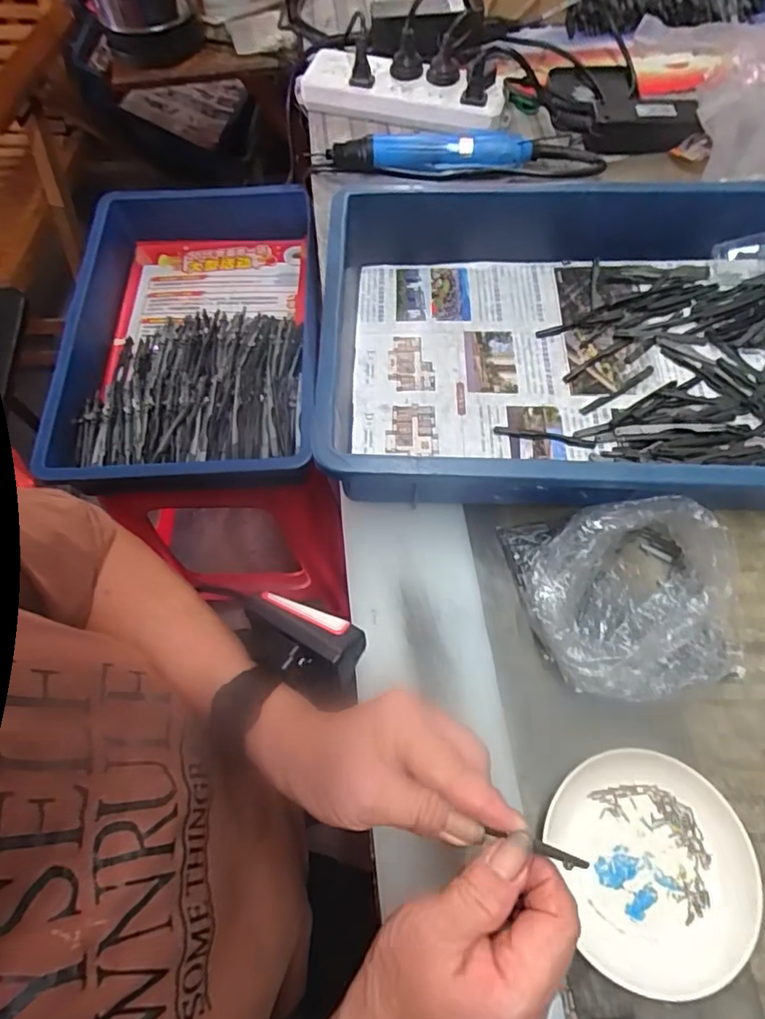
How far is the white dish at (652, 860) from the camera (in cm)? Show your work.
Edges: (652, 750), (652, 999)
Real size ≈ 14.6 cm
Apparent size = 999 - 750 = 249 px
Focal length ≈ 550 px
Distance = focal length * real size / apparent size = 550 * 14.6 / 249 = 32.2 cm
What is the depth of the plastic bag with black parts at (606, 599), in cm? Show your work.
Edges: (509, 564), (735, 566)
Real size ≈ 15.3 cm
Apparent size = sqrt((735 - 509)^2 + (566 - 564)^2) = 226 px
Distance = focal length * real size / apparent size = 550 * 15.3 / 226 = 37.2 cm
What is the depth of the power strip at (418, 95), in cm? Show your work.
Edges: (298, 78), (502, 109)
Real size ≈ 23.0 cm
Apparent size = sqrt((502 - 298)^2 + (109 - 78)^2) = 206 px
Distance = focal length * real size / apparent size = 550 * 23.0 / 206 = 61.4 cm
